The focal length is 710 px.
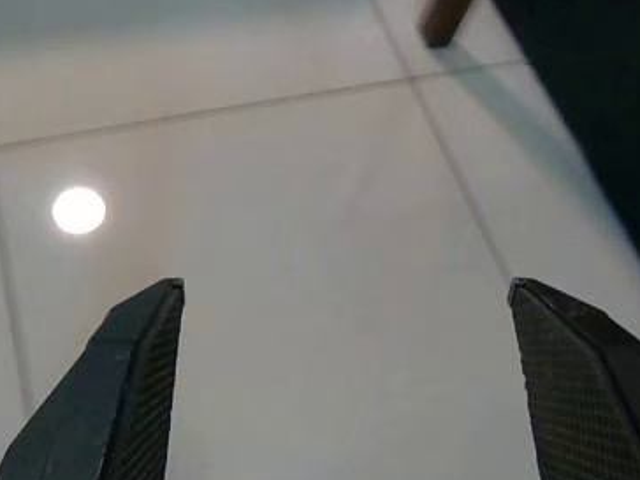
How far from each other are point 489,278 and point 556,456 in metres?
0.780

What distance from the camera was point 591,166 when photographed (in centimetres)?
96.3

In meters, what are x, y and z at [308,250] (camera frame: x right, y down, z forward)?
(-0.014, 0.012, 0.828)

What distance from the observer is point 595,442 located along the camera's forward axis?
8.4 centimetres

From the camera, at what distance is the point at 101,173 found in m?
0.811

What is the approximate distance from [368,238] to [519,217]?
20.0 cm

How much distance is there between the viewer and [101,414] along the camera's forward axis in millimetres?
77

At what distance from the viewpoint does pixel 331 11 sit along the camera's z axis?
3.277 feet

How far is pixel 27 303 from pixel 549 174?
65.9cm

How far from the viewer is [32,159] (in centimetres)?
79.9

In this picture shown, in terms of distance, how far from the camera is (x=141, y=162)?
2.714 feet

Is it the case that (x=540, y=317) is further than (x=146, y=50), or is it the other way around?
(x=146, y=50)

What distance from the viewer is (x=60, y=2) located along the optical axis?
897 millimetres

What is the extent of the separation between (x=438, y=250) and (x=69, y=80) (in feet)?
1.626

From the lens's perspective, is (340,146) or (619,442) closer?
(619,442)

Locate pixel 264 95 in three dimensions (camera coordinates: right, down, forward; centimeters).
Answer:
(-7.2, -18.5, 90.5)

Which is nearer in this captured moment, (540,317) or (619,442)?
(619,442)

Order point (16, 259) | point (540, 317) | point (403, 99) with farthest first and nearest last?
point (403, 99)
point (16, 259)
point (540, 317)

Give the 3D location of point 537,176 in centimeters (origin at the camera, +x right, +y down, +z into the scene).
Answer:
(28.0, -8.3, 93.8)

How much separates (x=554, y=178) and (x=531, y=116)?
100mm

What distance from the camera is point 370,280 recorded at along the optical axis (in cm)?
82.8

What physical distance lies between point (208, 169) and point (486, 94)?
16.04 inches

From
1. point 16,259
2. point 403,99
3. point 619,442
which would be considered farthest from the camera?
point 403,99
